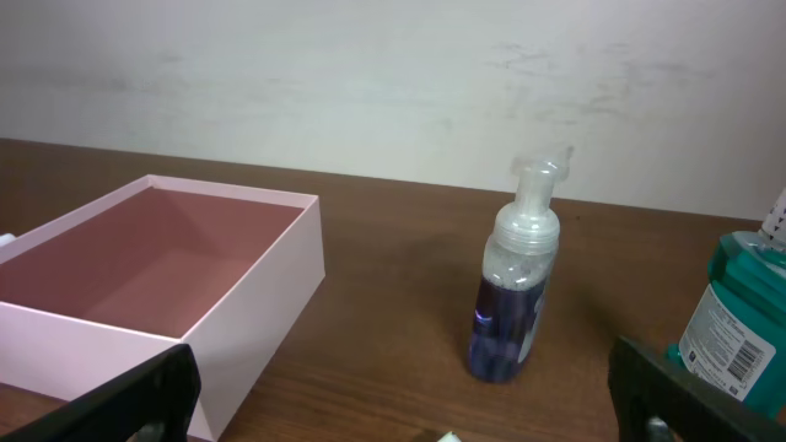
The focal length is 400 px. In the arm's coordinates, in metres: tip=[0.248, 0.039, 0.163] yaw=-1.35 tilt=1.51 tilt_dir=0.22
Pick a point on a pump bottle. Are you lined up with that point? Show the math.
Pump bottle: pixel (513, 289)
Going straight down, the gripper lands: below the picture
Offset right in the picture: about 0.081 m
Offset up in the picture: about 0.140 m
Picture right, in the arm's axes = (cos(yaw), sin(yaw)) = (cos(-1.35), sin(-1.35)) = (0.219, -0.976)
Picture up, in the arm's axes = (-sin(yaw), cos(yaw)) = (0.976, 0.219)
Move = offset right * picture right + offset up * picture up = 0.081 * (0.219, -0.976) + 0.140 * (0.976, 0.219) = (0.154, -0.048) m
Target = tip + move = (0.248, 0.039) + (0.154, -0.048) = (0.402, -0.009) m
Length of the move = sqrt(0.154^2 + (-0.048)^2) = 0.161 m
Lined up (within 0.02 m)? 0.161 >= 0.02, so no
